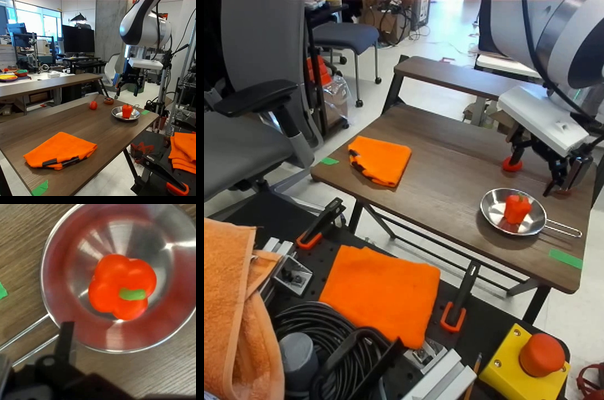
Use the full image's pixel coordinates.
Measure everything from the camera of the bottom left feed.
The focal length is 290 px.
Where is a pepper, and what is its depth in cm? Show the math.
Location: (110, 282)
Opposite edges: (93, 275), (148, 297)
Size in pixels = √((148 - 93)² + (297 - 275)²) = 59 px
True size ≈ 4.8 cm
Distance from the camera = focal length × true size / size in pixels = 290 × 4.8 / 59 = 23.6 cm
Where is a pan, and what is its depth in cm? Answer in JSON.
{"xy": [181, 279], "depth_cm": 26.4}
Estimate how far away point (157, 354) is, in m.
0.30
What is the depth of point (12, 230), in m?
0.24
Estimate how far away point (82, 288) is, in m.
0.27
